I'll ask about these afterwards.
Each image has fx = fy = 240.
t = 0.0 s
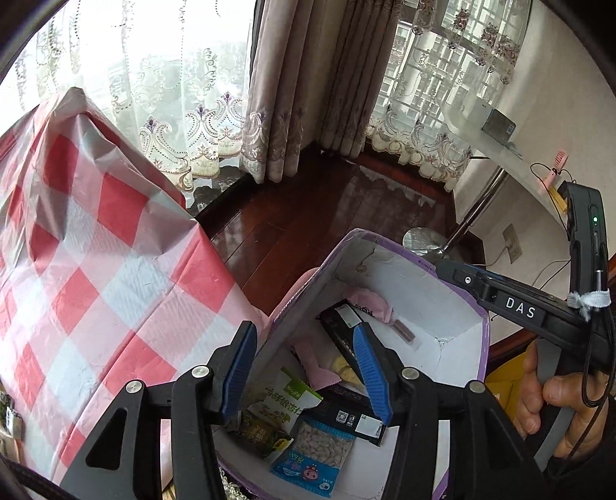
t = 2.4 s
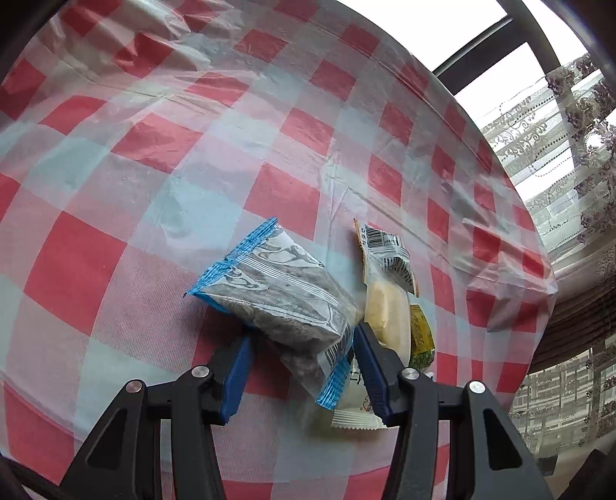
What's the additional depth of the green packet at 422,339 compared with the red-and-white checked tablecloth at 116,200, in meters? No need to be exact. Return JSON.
{"estimate_m": 0.07}
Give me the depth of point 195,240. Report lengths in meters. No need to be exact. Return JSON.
{"estimate_m": 0.13}
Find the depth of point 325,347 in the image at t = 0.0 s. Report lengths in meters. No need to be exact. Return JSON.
{"estimate_m": 0.31}
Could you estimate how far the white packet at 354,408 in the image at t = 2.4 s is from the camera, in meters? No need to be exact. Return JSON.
{"estimate_m": 0.12}
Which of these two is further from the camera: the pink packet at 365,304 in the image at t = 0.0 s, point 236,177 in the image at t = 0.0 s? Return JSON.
{"estimate": "point 236,177 in the image at t = 0.0 s"}
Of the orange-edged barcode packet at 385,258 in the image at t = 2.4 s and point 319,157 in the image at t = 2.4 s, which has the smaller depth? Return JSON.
{"estimate": "orange-edged barcode packet at 385,258 in the image at t = 2.4 s"}
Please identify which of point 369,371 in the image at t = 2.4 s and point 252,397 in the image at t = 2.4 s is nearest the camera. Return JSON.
{"estimate": "point 369,371 in the image at t = 2.4 s"}
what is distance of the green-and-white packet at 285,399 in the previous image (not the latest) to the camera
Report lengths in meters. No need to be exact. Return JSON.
{"estimate_m": 0.23}
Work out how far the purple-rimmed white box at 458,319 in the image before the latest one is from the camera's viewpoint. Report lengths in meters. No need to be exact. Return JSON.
{"estimate_m": 0.30}
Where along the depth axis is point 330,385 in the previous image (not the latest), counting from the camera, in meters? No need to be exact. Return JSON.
{"estimate_m": 0.28}
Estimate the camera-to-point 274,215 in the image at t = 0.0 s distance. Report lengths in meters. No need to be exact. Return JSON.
{"estimate_m": 1.12}
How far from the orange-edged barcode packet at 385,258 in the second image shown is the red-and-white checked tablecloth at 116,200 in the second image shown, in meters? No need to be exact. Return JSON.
{"estimate_m": 0.20}
